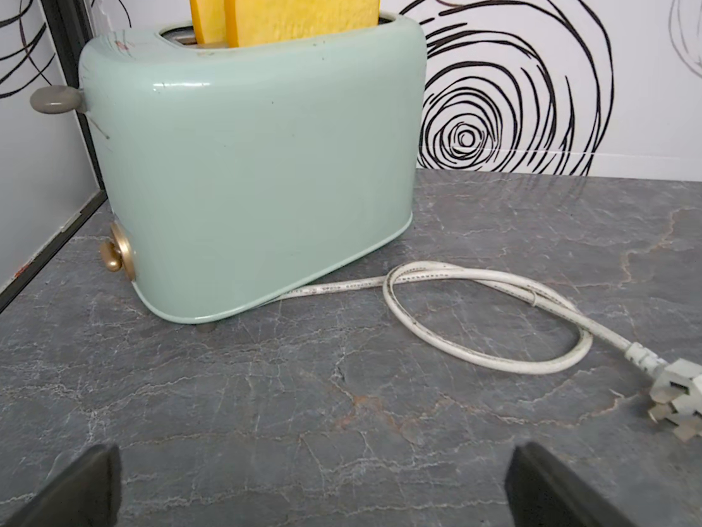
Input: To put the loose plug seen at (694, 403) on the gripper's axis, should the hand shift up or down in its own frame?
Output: down
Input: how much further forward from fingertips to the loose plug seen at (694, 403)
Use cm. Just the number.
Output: 9.3
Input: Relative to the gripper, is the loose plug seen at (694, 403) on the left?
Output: no
